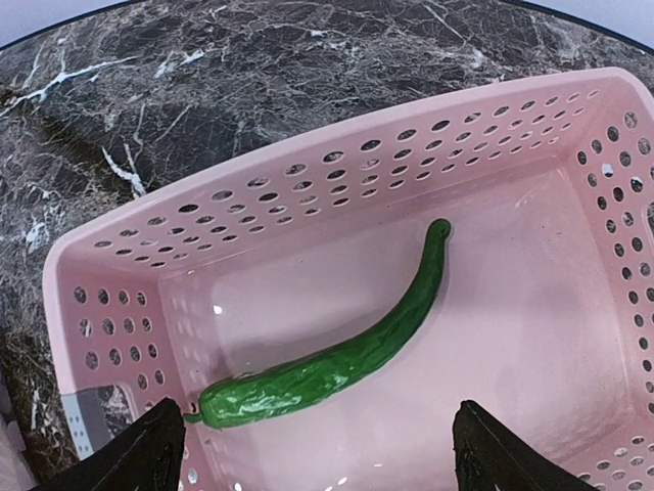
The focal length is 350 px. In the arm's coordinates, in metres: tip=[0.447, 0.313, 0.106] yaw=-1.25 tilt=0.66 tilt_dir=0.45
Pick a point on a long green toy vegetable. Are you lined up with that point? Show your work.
Long green toy vegetable: at (293, 386)
Spot straight below the gripper: (332, 386)
Offset right in the picture: about -0.018 m
Offset up in the picture: about 0.000 m
Picture right, in the arm's axes = (cos(yaw), sin(yaw)) = (cos(-1.25), sin(-1.25)) = (0.315, -0.949)
Picture up, in the arm's axes = (-sin(yaw), cos(yaw)) = (0.949, 0.315)
Move = offset right * picture right + offset up * picture up = -0.018 * (0.315, -0.949) + 0.000 * (0.949, 0.315) = (-0.006, 0.017) m
Target = tip + move = (0.447, 0.313) + (-0.006, 0.017) = (0.441, 0.330) m
Length of the move = sqrt((-0.006)^2 + 0.017^2) = 0.018 m
Lined up (within 0.02 m)? 0.018 < 0.02, so yes
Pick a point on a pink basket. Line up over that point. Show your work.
Pink basket: at (262, 260)
Spot straight below the gripper: (332, 386)
Offset right in the picture: about -0.040 m
Offset up in the picture: about 0.064 m
Picture right, in the arm's axes = (cos(yaw), sin(yaw)) = (cos(-1.25), sin(-1.25)) = (0.315, -0.949)
Picture up, in the arm's axes = (-sin(yaw), cos(yaw)) = (0.949, 0.315)
Move = offset right * picture right + offset up * picture up = -0.040 * (0.315, -0.949) + 0.064 * (0.949, 0.315) = (0.048, 0.058) m
Target = tip + move = (0.447, 0.313) + (0.048, 0.058) = (0.495, 0.371) m
Length of the move = sqrt(0.048^2 + 0.058^2) = 0.075 m
Lined up already (within 0.02 m)? 0.075 >= 0.02, so no
